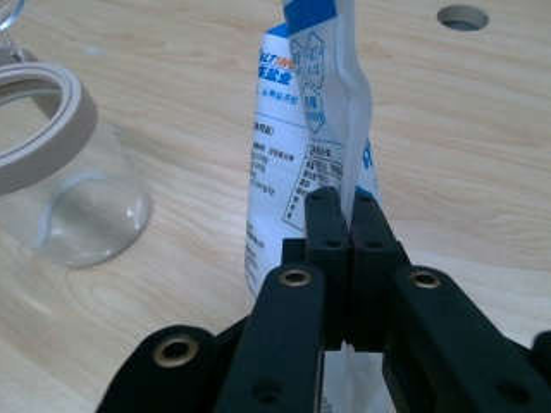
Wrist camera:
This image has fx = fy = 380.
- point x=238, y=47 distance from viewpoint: 361 millimetres
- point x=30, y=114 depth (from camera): 228 millimetres
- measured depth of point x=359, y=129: 93 millimetres
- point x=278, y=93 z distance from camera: 126 millimetres
